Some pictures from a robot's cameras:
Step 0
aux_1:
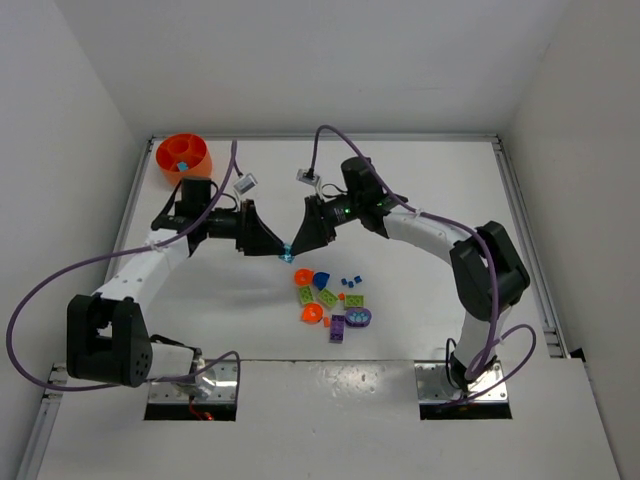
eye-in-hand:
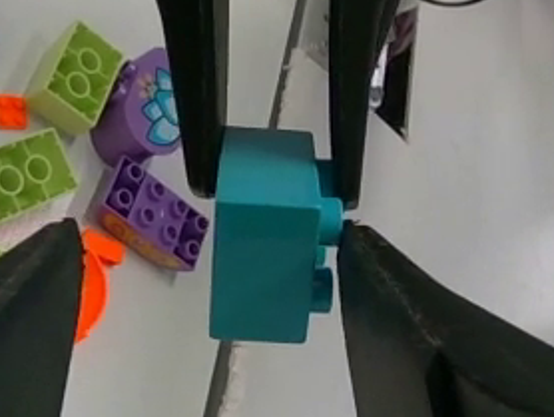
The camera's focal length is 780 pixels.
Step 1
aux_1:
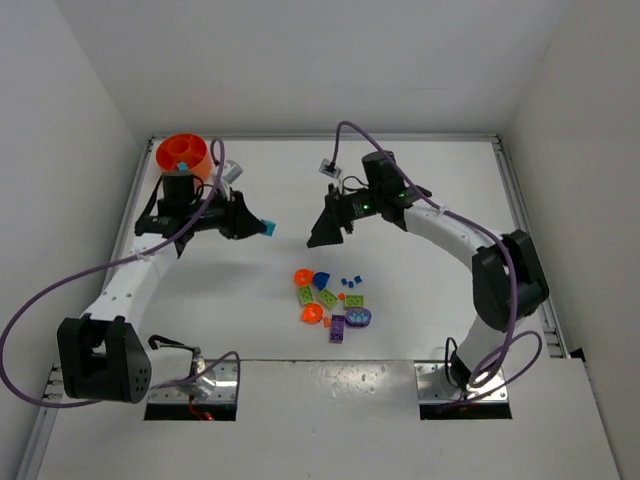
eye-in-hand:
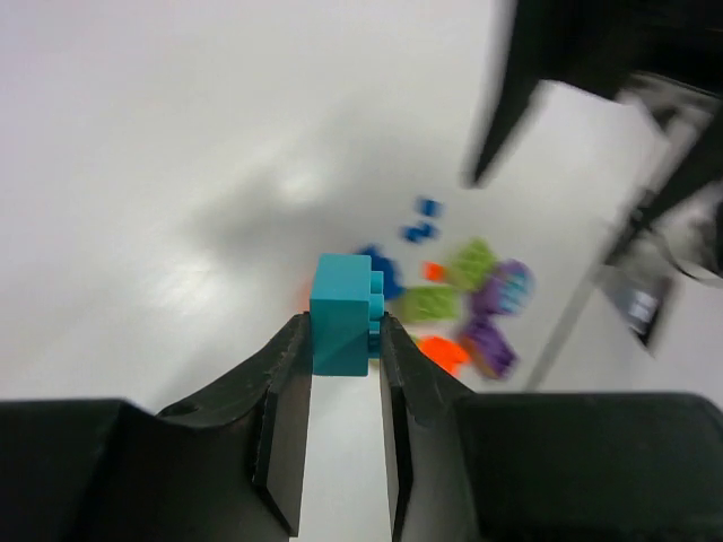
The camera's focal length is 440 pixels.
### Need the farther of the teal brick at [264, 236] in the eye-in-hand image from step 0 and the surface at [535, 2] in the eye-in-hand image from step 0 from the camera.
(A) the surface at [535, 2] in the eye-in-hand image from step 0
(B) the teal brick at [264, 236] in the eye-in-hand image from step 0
(A)

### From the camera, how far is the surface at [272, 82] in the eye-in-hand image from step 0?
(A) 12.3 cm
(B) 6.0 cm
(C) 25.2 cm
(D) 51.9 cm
(D)

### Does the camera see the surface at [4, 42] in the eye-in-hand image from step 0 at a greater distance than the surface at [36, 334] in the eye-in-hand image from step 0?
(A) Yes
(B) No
(A)

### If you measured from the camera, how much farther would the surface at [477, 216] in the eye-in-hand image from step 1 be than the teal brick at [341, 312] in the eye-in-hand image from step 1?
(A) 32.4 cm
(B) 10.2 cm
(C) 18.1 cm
(A)

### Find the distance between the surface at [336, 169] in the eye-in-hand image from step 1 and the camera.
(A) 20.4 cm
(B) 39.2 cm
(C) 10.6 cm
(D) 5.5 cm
(B)

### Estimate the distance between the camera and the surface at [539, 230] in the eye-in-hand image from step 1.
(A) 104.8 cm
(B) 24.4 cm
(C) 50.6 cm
(C)

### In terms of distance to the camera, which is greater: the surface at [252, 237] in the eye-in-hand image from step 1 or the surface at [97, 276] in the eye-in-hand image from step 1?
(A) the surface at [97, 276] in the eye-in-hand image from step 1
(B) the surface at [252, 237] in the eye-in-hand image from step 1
(B)

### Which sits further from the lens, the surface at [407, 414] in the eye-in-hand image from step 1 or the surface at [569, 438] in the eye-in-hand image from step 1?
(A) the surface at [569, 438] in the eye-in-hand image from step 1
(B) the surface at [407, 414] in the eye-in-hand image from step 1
(B)

